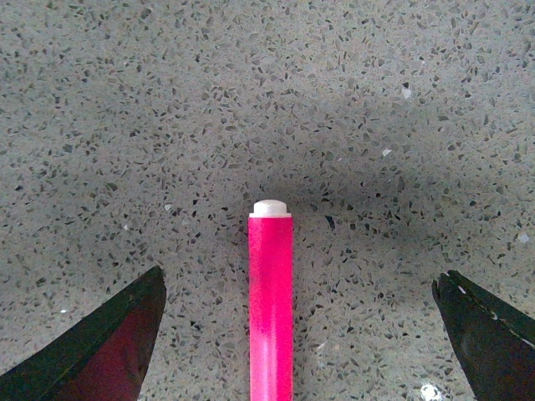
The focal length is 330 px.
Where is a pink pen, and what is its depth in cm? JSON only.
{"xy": [270, 221], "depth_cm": 11.3}
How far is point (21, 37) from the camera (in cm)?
13.3
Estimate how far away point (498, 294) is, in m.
0.120
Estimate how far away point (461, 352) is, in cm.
8.8
